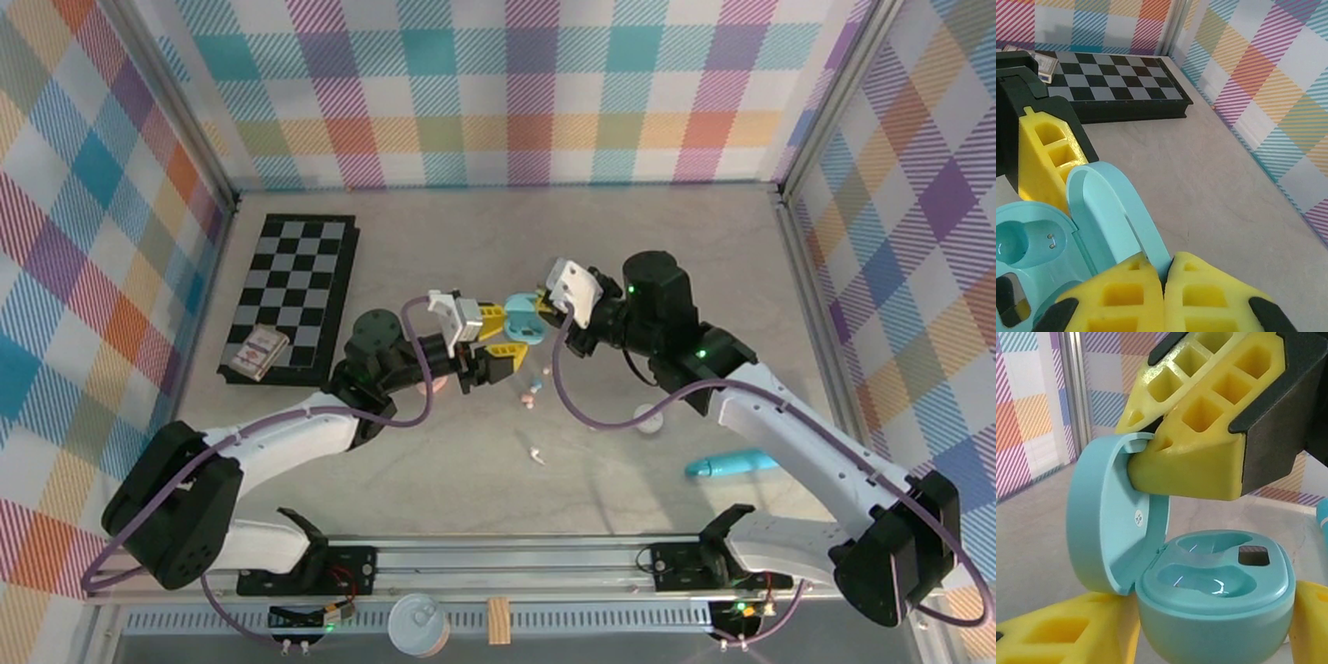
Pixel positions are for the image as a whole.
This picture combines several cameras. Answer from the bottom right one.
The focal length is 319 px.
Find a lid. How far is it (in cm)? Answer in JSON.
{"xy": [1110, 512], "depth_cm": 8.5}
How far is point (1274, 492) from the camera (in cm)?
73.6
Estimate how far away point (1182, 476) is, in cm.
10.0
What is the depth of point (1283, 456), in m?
0.118
